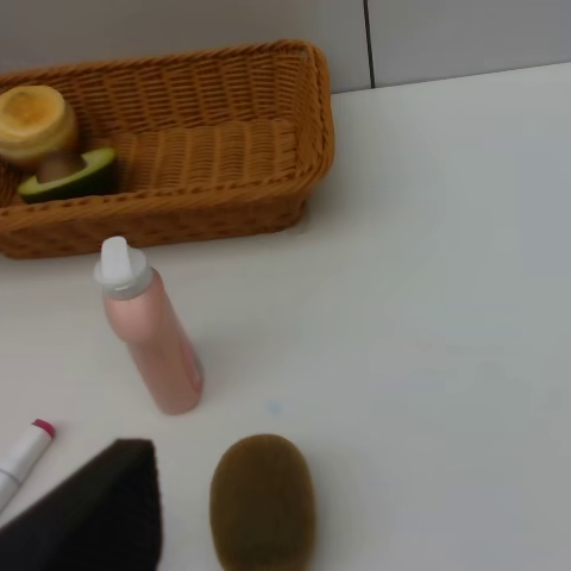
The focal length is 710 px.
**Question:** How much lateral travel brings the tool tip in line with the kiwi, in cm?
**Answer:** Just about 5.7 cm to the left.

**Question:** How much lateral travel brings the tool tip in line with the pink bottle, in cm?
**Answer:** Just about 11.8 cm to the left.

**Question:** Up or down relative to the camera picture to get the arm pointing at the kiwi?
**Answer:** Head down to aim at the kiwi.

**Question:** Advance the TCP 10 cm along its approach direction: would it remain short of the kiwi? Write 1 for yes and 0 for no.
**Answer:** 1

